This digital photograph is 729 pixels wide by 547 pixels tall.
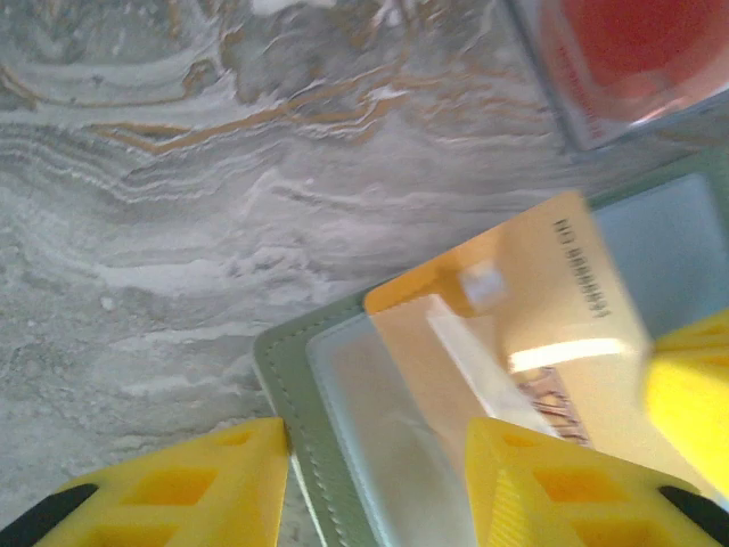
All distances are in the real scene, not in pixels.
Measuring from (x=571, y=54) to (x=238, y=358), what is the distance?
0.119 meters

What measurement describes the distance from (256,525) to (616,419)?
0.269 ft

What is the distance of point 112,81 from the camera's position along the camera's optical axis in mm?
101

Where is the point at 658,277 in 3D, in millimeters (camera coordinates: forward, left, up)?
(136, -89, -1)

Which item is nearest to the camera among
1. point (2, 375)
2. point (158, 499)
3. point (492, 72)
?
point (158, 499)

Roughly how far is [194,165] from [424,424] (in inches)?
3.25

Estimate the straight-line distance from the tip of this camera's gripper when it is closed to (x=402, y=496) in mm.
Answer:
22

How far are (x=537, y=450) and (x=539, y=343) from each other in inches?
1.30

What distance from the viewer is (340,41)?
0.380 feet

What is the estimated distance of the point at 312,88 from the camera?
113mm

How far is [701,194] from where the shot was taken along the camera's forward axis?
144mm

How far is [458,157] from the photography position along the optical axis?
12.3cm

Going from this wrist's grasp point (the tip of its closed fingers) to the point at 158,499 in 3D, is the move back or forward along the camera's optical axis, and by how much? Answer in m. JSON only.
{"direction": "back", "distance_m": 0.026}

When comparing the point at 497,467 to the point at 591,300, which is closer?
the point at 497,467

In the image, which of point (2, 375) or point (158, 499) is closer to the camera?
point (158, 499)

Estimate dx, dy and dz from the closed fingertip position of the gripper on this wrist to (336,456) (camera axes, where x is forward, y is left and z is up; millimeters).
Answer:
(12, 9, -8)

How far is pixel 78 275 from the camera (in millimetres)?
96

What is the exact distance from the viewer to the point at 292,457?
0.338ft

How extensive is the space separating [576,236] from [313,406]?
0.235ft

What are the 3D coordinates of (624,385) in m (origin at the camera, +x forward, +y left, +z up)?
(0.102, -0.059, -0.026)

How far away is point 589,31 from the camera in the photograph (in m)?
0.116

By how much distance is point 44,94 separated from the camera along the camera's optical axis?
3.81 inches

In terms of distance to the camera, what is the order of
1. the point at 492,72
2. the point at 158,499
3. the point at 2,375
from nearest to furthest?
the point at 158,499, the point at 2,375, the point at 492,72

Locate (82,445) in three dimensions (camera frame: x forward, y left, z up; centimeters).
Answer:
(9.4, 6.1, -3.6)

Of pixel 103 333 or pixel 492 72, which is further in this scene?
pixel 492 72

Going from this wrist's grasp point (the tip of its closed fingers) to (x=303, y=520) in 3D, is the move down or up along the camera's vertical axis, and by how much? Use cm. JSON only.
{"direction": "down", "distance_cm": 2.3}

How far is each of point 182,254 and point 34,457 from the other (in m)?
0.051
